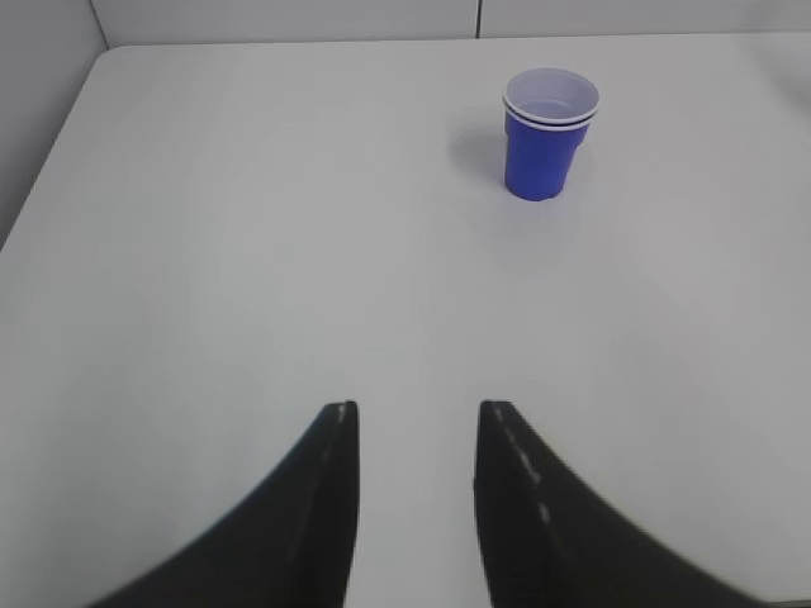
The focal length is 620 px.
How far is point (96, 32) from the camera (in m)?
0.67
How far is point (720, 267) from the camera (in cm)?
47.4
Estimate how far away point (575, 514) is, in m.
0.08
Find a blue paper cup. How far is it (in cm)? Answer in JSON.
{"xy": [550, 101], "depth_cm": 51.2}
